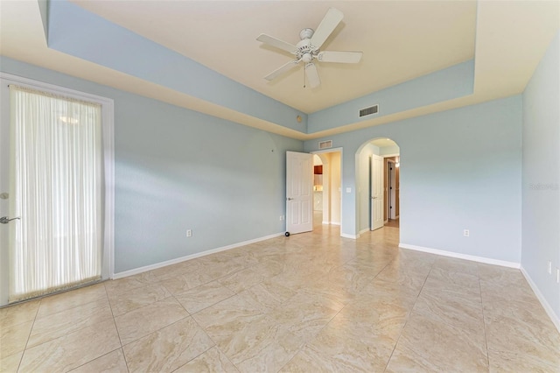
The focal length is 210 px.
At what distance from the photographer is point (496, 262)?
3.23 metres

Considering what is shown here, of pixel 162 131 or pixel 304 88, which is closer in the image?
pixel 162 131

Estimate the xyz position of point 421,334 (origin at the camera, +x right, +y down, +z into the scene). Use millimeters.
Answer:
(1188, 1247, 1742)

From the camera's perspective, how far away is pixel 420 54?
286cm

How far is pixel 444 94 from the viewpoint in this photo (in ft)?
10.6

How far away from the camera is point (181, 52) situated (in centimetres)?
285

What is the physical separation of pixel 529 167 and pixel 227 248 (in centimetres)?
475

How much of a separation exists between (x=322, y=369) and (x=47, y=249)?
3139 mm

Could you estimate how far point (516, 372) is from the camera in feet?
4.57

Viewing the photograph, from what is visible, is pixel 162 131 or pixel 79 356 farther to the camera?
pixel 162 131

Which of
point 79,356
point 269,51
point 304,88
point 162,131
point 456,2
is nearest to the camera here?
point 79,356

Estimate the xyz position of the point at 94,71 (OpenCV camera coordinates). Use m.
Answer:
(-2.16, -1.35, 2.42)

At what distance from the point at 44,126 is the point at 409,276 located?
4.86m

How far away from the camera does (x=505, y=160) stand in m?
3.19

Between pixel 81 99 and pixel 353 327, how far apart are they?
399cm

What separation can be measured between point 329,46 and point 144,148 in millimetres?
2967

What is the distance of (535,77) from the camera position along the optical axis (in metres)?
2.44

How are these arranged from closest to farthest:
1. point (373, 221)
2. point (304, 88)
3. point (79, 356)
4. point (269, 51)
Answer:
point (79, 356) → point (269, 51) → point (304, 88) → point (373, 221)

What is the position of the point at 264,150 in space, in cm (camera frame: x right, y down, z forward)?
(-36, -85, 486)

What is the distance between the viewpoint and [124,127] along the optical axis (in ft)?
9.59

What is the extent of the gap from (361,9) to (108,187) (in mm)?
3689

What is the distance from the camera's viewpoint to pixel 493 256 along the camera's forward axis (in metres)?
3.27

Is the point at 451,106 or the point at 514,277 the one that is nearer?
the point at 514,277
